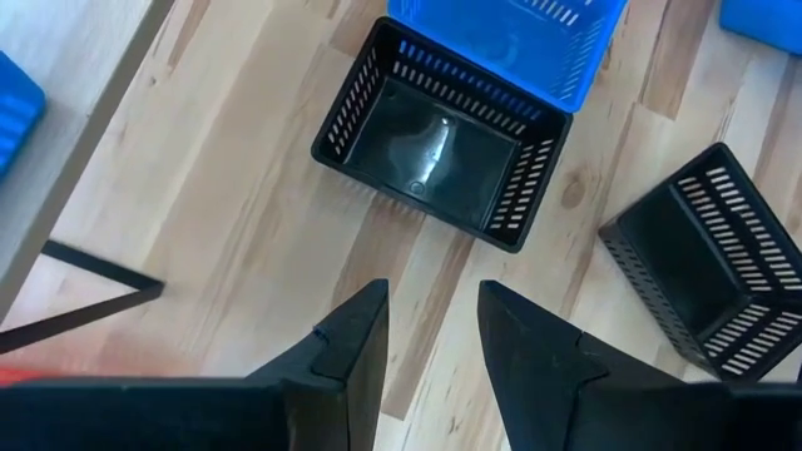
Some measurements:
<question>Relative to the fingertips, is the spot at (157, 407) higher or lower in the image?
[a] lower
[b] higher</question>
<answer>[a] lower</answer>
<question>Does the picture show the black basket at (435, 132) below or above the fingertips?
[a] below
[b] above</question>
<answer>[b] above</answer>
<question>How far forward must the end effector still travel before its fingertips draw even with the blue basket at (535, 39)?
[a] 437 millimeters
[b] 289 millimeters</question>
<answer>[b] 289 millimeters</answer>
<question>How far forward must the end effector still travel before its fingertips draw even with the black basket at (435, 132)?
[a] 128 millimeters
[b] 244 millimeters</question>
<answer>[b] 244 millimeters</answer>
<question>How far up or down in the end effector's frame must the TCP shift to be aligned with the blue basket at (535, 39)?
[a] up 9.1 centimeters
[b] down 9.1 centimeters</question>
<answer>[a] up 9.1 centimeters</answer>
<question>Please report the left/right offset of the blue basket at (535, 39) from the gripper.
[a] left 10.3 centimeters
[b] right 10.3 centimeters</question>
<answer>[b] right 10.3 centimeters</answer>
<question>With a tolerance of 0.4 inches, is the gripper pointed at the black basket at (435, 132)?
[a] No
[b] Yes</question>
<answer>[a] No</answer>
